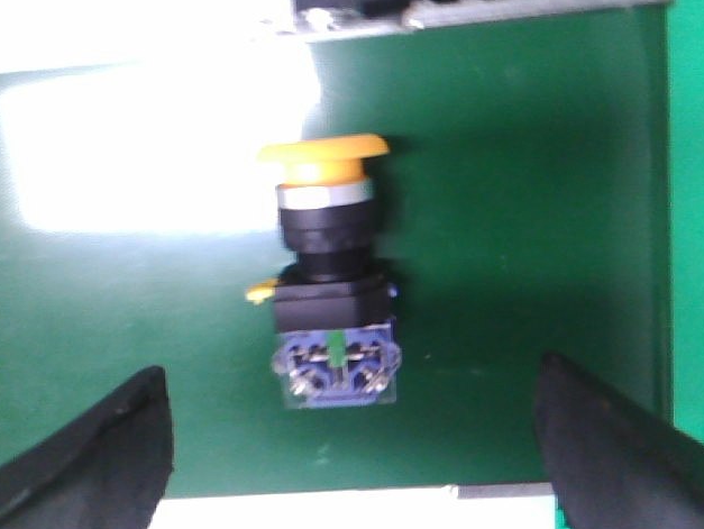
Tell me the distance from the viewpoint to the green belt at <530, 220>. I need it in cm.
roughly 18.2 cm
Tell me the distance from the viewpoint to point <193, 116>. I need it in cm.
roughly 18.1 cm
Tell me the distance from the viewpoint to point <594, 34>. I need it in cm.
roughly 17.2 cm
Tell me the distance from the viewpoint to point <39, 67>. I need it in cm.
roughly 18.2 cm
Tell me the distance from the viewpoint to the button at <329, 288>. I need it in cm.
roughly 16.7 cm
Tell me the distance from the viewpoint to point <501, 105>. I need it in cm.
roughly 17.6 cm
